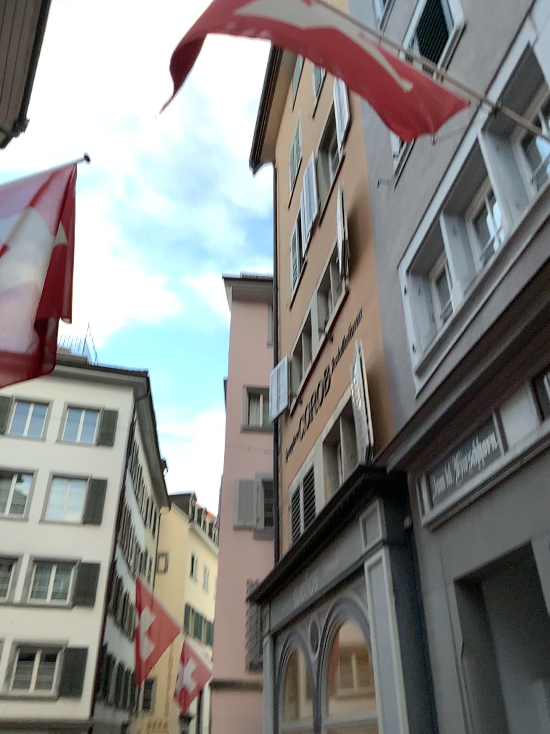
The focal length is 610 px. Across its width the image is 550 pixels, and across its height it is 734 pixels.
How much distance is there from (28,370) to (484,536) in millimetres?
3032

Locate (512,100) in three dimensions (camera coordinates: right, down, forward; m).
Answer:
(1.67, -1.81, 4.25)

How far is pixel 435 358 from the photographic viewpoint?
15.3 ft

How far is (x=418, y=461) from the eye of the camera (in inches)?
187

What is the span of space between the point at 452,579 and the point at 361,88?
3496 millimetres

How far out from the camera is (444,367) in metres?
4.19

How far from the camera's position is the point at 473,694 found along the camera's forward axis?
402 centimetres

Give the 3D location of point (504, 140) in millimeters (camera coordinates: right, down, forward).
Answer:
(1606, -1526, 4254)

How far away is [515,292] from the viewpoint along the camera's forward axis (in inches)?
133

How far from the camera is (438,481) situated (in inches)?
180

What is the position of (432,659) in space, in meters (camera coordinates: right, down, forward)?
(1.14, 2.15, 4.38)

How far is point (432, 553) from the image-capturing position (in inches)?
180

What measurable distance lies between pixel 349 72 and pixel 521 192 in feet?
7.88

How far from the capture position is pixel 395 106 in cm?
213

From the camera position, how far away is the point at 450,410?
4316 millimetres
